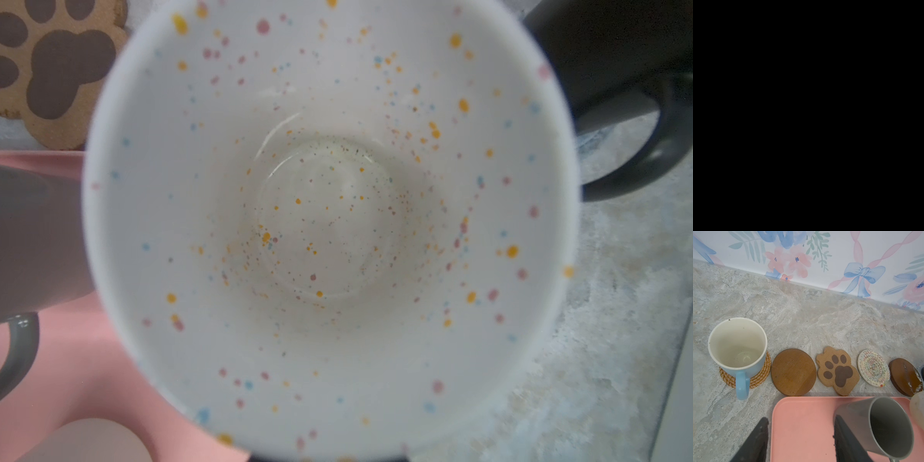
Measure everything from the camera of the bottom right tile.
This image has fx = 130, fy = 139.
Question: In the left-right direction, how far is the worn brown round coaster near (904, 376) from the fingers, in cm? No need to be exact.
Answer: 32 centimeters right, roughly.

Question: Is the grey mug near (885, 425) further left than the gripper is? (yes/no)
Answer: No

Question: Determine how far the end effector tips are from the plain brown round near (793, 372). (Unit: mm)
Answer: Estimated at 210 millimeters.

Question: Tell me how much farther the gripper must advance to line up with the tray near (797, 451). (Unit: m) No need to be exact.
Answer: Approx. 0.08 meters.

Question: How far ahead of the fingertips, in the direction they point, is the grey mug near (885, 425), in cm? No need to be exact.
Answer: 9 centimeters from the fingertips.

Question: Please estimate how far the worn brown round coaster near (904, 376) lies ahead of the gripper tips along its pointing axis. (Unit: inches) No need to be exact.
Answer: I'd say 10 inches.

